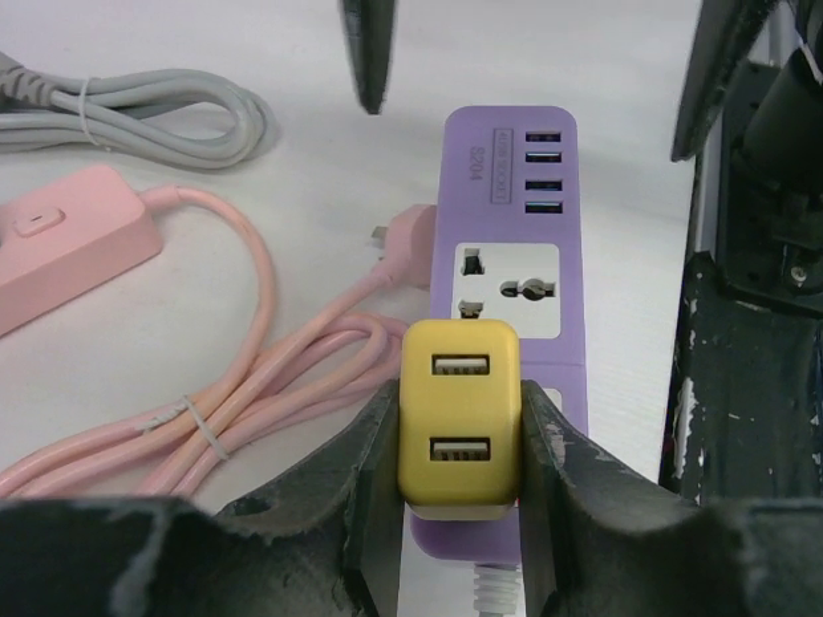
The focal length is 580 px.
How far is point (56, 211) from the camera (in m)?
0.24
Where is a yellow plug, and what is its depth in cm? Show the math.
Position in the image: (459, 372)
Edge pixels: (400, 419), (519, 419)
Size in the image = 519 − 400 = 119 px
Physical size ≈ 2.4 cm
Depth = focal length × physical size ÷ size in the image = 580 × 2.4 ÷ 119 = 11.7 cm
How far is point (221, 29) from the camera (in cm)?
36.8
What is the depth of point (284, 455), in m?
0.23
